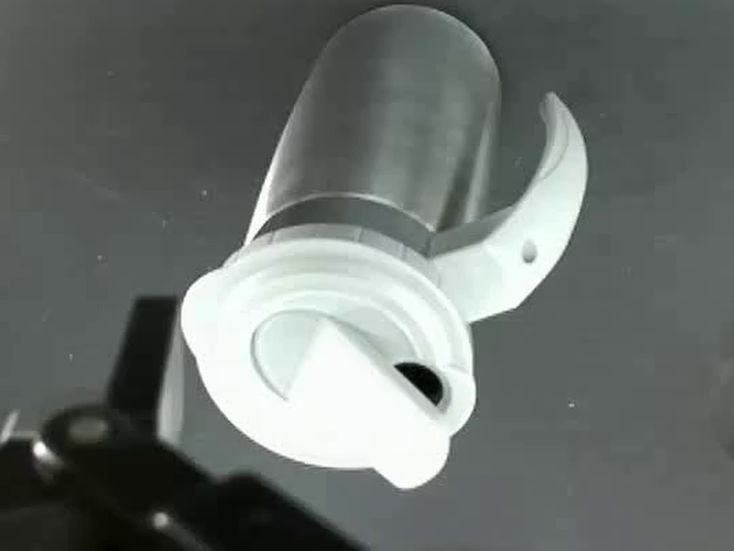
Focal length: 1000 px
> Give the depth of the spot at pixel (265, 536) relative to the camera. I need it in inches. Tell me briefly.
The spot at pixel (265, 536) appears at a camera distance of 3.6 in.
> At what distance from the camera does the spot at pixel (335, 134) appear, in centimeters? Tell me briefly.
The spot at pixel (335, 134) sits 37.2 cm from the camera.
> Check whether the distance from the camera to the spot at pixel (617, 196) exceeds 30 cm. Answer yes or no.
yes
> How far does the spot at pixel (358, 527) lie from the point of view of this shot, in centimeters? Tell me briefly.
The range from the camera to the spot at pixel (358, 527) is 68.6 cm.
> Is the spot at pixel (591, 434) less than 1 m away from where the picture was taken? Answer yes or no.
yes
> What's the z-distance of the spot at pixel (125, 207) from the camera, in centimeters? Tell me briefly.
Seen from the camera, the spot at pixel (125, 207) lies at a depth of 57.5 cm.
